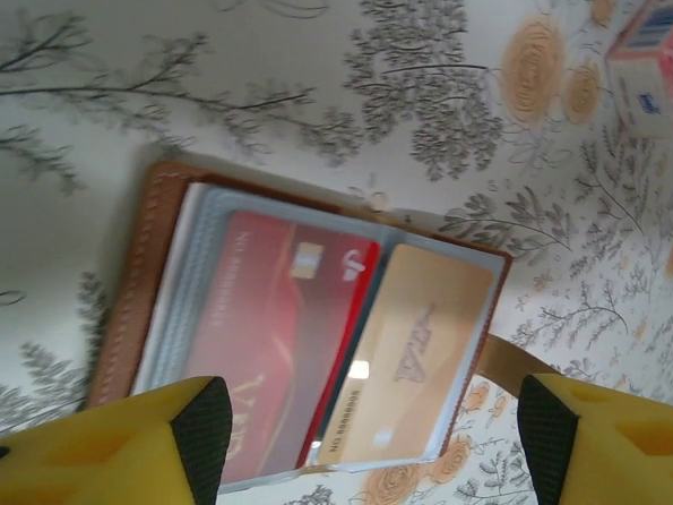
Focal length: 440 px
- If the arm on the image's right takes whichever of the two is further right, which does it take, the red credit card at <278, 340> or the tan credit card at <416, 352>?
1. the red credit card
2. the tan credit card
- 2.
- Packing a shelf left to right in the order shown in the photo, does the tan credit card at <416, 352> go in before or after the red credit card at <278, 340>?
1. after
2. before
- 1.
